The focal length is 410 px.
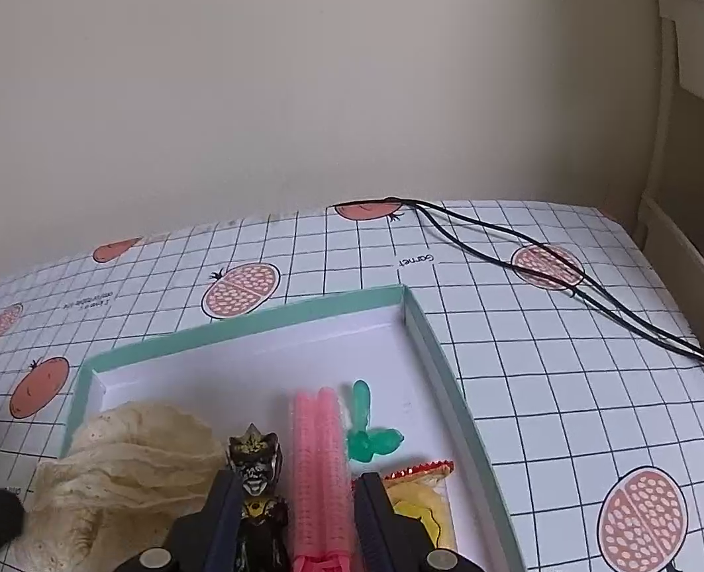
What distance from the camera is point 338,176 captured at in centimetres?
44.1

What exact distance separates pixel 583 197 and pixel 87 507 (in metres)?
0.549

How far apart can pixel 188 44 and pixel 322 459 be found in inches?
15.99

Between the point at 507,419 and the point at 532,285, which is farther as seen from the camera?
the point at 532,285

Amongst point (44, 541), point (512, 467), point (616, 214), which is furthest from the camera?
point (616, 214)

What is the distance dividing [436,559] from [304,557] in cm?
8.4

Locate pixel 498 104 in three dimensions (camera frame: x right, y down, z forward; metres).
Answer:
(0.159, -0.200, 0.389)

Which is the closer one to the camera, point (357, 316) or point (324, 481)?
point (324, 481)

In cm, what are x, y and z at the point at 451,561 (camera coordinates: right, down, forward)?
(2.3, 5.4, 6.8)

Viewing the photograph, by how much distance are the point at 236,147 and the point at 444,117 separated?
0.727ft

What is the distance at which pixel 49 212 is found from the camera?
1.426 feet

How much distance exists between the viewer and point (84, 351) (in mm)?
294

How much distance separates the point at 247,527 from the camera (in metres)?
0.146

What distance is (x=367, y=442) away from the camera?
0.194 m

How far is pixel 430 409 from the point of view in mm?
222

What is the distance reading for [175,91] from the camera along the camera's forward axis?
0.374m

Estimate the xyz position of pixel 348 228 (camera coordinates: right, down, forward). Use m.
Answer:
(-0.003, -0.055, 0.384)

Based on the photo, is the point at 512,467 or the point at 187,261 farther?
the point at 187,261

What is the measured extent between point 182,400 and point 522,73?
0.442 metres

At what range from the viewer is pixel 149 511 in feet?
0.414

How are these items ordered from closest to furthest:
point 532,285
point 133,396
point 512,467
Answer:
point 512,467 < point 133,396 < point 532,285

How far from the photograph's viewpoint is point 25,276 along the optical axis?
0.428 meters

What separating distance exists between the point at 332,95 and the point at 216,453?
35.7 cm
